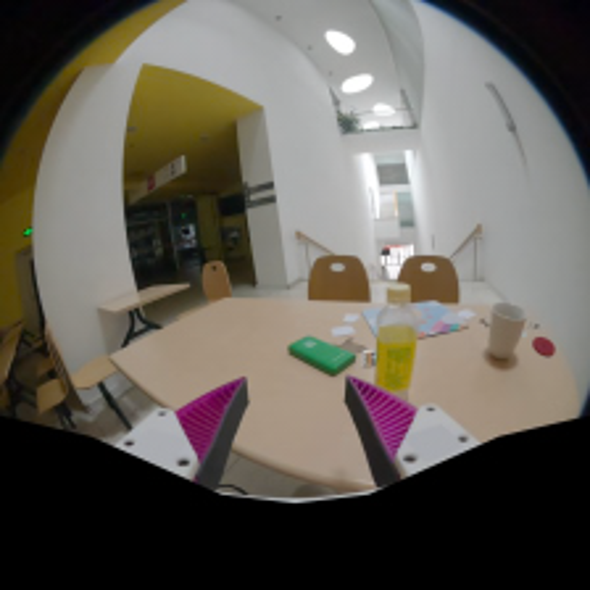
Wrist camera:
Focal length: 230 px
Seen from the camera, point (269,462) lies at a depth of twenty-four centimetres.
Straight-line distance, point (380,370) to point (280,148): four hundred three centimetres.
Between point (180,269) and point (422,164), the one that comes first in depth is point (422,164).
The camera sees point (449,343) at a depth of forty-two centimetres.
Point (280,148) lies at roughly three hundred thirty-seven centimetres from the camera.
